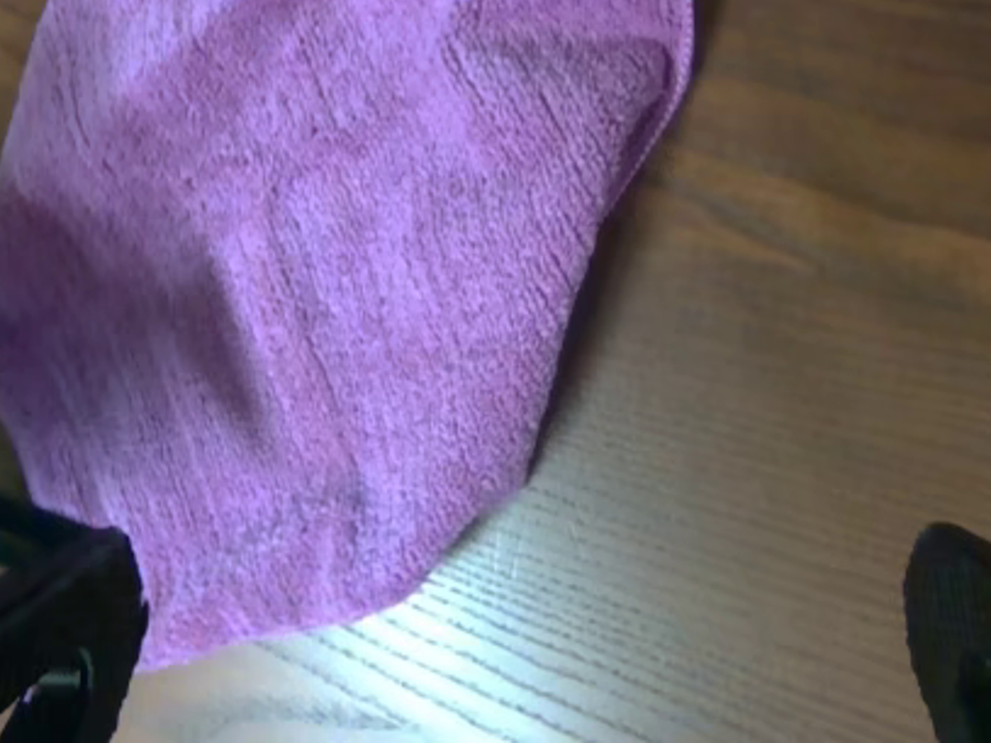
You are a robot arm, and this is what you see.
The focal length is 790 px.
Prompt: Estimate how much forward motion is left before the fingertips draw level with the cloth at (x=354, y=84).
Response: 0.199 metres

Prompt: If the end effector should aim straight at the cloth at (x=354, y=84), what in-plane move is needed?
Response: Left: 0.054 metres and up: 0.027 metres

